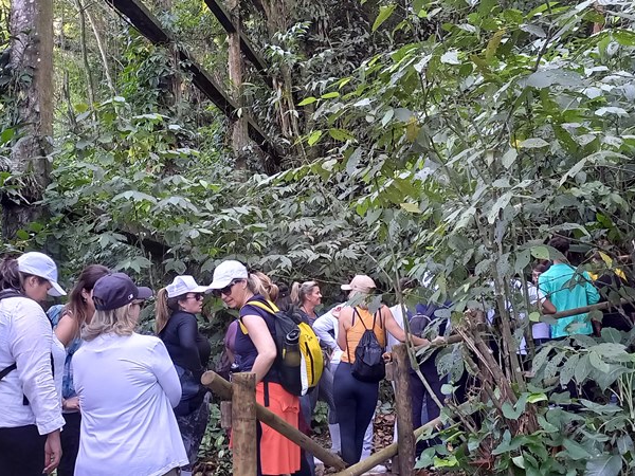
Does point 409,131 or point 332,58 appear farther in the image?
point 332,58

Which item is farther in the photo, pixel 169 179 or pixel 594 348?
pixel 169 179

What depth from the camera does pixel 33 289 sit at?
11.7ft

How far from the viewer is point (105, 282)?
327cm

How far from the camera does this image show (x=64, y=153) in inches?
261

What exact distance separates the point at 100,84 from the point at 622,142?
10472 millimetres

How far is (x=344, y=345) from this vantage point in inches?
205

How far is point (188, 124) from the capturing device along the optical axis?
397 inches

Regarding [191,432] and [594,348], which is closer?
[594,348]

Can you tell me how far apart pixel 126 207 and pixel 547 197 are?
3797mm

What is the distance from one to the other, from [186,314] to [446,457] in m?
2.13

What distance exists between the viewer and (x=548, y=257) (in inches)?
107

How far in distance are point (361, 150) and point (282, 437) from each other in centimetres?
202

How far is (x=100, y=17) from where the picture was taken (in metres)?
11.1

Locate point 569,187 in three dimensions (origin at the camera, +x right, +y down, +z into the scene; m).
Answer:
(1.30, -0.26, 3.42)

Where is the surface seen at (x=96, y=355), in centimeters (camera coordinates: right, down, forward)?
(-107, 57, 322)

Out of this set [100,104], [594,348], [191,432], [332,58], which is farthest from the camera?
[332,58]

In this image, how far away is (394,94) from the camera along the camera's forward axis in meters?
2.90

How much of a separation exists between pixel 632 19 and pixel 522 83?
1629 millimetres

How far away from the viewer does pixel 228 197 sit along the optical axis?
7581 millimetres

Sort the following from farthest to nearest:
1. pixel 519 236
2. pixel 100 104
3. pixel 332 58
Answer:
1. pixel 332 58
2. pixel 100 104
3. pixel 519 236

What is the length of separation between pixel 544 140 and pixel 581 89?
0.55m

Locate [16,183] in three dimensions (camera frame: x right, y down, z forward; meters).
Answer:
(-2.48, -0.45, 5.50)
